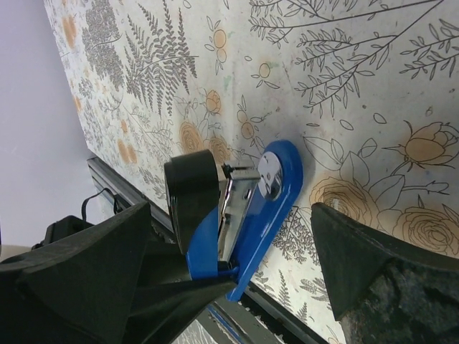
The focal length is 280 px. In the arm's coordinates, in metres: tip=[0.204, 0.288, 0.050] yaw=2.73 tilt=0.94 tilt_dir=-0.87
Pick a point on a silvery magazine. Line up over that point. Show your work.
Silvery magazine: pixel (240, 204)
Going straight down, the gripper lands at: (265, 193)
Gap right in the picture ≈ -0.008 m
Gap up in the picture ≈ -0.008 m
Picture right, in the arm's axes = (cos(yaw), sin(yaw)) = (cos(2.73), sin(2.73)) = (-0.916, 0.400)
Picture up, in the arm's axes = (-sin(yaw), cos(yaw)) = (-0.400, -0.916)
Move = gap right · picture right + gap up · picture up = -0.008 · (-0.916, 0.400) + (-0.008) · (-0.400, -0.916) = (0.011, 0.004) m
New position = tip + move = (0.204, 0.288) + (0.011, 0.004) = (0.215, 0.292) m
Length of the move = √(0.011² + 0.004²) = 0.012 m
Lined up to begin with (within 0.02 m)? 0.012 < 0.02, so yes
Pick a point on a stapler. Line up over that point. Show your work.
Stapler: pixel (276, 186)
Going straight down, the gripper lands at: (265, 193)
Gap right in the picture ≈ 0.008 m
Gap up in the picture ≈ 0.008 m
Picture right, in the arm's axes = (cos(yaw), sin(yaw)) = (cos(2.73), sin(2.73)) = (-0.916, 0.400)
Picture up, in the arm's axes = (-sin(yaw), cos(yaw)) = (-0.400, -0.916)
Move = gap right · picture right + gap up · picture up = 0.008 · (-0.916, 0.400) + 0.008 · (-0.400, -0.916) = (-0.011, -0.004) m
New position = tip + move = (0.204, 0.288) + (-0.011, -0.004) = (0.193, 0.284) m
Length of the move = √((-0.011)² + (-0.004)²) = 0.012 m
Lined up to begin with (within 0.02 m)? 0.012 < 0.02, so yes
